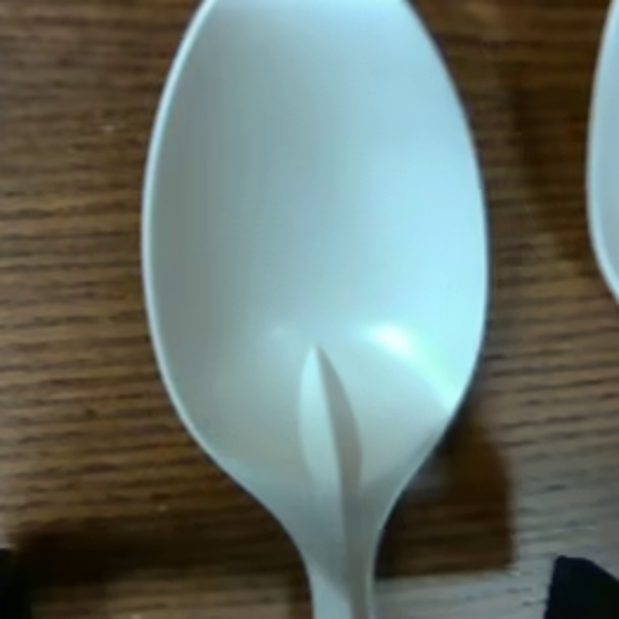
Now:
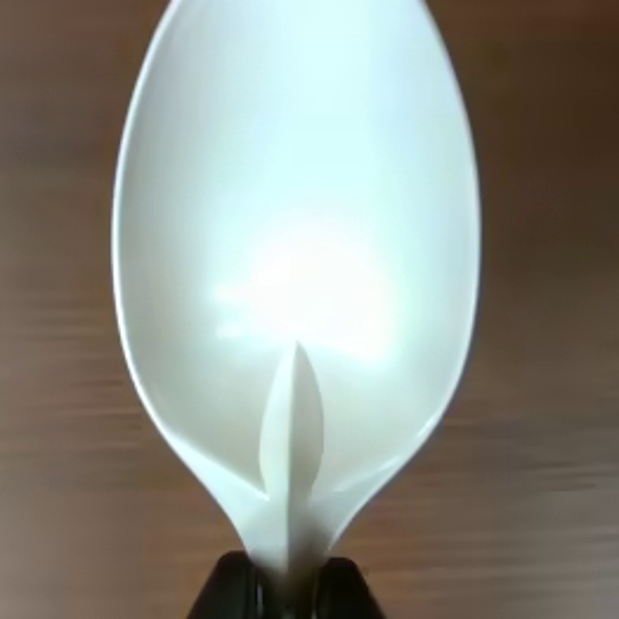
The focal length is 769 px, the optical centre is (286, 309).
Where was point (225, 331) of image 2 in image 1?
moved
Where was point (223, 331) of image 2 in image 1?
moved
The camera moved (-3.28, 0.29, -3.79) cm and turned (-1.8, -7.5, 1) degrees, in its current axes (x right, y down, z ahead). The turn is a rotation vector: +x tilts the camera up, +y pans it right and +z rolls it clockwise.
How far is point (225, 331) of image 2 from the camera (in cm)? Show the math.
In image 1: it moved, so can't triangulate
Estimated depth: about 9.1 cm
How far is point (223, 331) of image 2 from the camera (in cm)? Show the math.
In image 1: it moved, so can't triangulate
Estimated depth: about 9.1 cm
